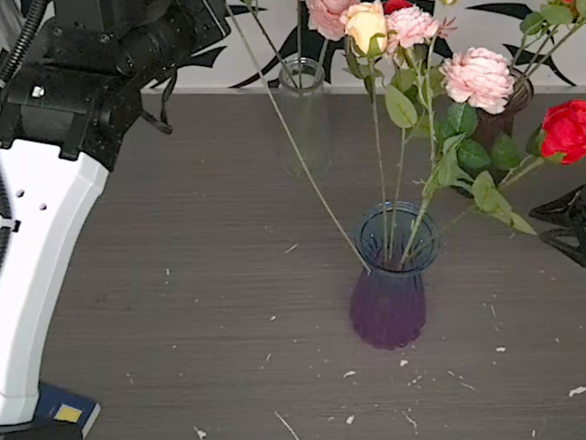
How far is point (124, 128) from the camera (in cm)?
50.2
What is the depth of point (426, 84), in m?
0.750
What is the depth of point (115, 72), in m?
0.507
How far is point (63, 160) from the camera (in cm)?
45.4
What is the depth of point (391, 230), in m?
0.821
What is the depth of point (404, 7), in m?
0.735
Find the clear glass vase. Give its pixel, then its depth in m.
(304, 111), 1.047 m
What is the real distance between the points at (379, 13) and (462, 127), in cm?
15.1
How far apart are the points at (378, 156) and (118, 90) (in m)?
0.351
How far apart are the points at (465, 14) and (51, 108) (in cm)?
84.6
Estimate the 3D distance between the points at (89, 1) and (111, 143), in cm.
10.4
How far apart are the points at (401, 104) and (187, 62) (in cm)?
59.5
